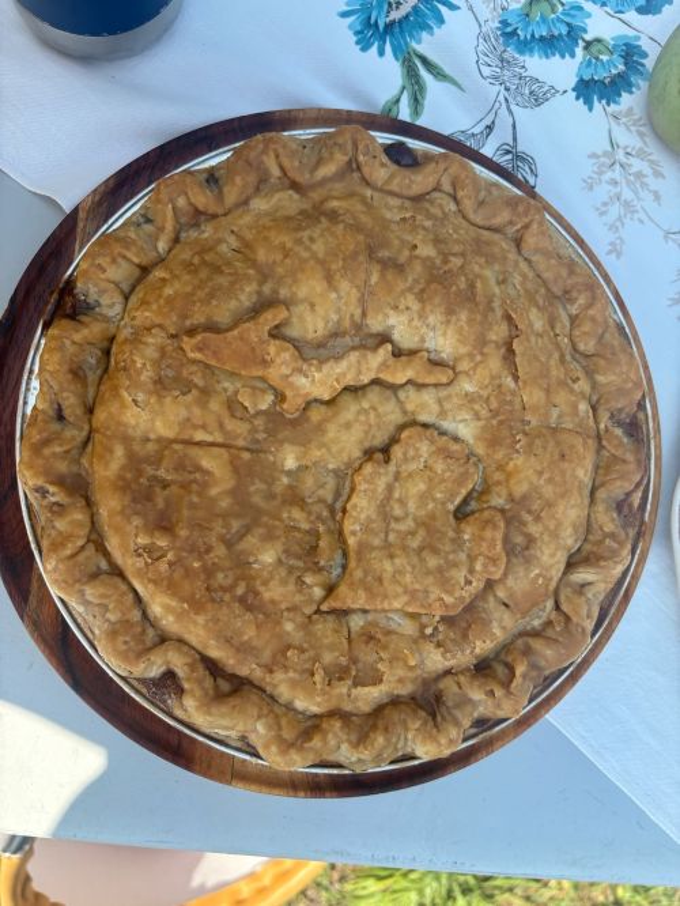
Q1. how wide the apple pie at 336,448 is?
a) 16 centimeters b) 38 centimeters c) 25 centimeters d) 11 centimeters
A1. c) 25 centimeters

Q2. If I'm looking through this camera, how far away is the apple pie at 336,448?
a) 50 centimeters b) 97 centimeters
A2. a) 50 centimeters

